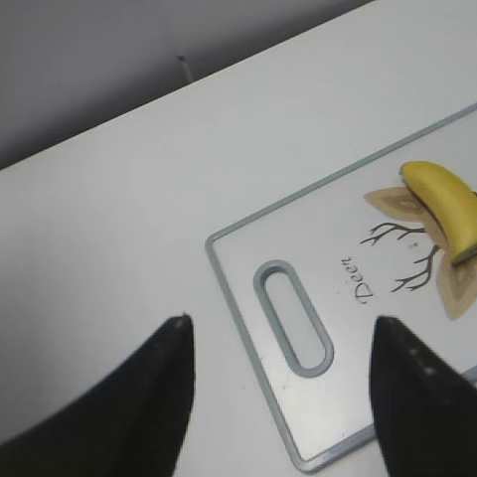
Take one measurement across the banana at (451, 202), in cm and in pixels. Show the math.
True size ≈ 3.7 cm
Edge pixels: (433, 213), (472, 190)
Apparent size = √((472 - 433)² + (213 - 190)²) = 45 px
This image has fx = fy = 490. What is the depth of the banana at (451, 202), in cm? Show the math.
Distance from the camera = focal length · true size / apparent size = 490 · 3.7 / 45 = 40.3 cm
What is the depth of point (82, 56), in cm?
53.9
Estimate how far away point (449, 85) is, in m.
0.52
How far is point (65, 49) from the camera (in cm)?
52.5
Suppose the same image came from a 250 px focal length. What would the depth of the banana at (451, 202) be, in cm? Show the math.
Distance from the camera = focal length · true size / apparent size = 250 · 3.7 / 45 = 20.6 cm
